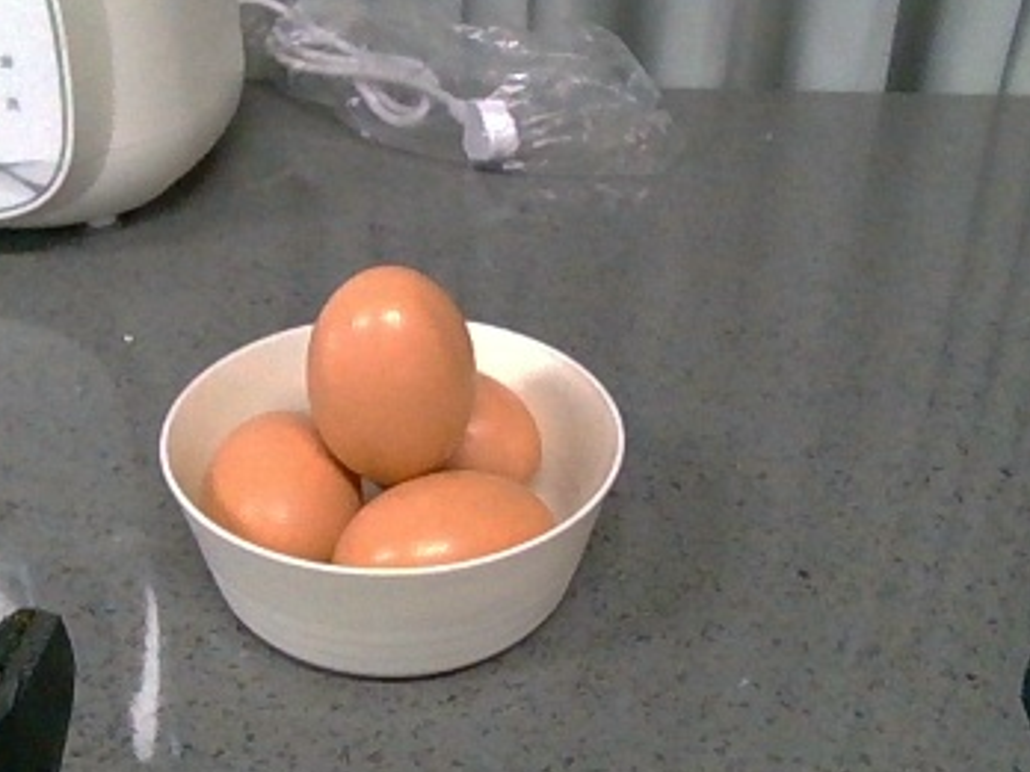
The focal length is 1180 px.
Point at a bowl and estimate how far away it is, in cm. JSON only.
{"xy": [374, 622], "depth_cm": 26.8}
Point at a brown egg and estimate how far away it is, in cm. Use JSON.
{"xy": [392, 356], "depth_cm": 28.2}
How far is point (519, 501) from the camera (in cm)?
28.5
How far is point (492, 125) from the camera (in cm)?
58.6
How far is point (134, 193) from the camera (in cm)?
51.0
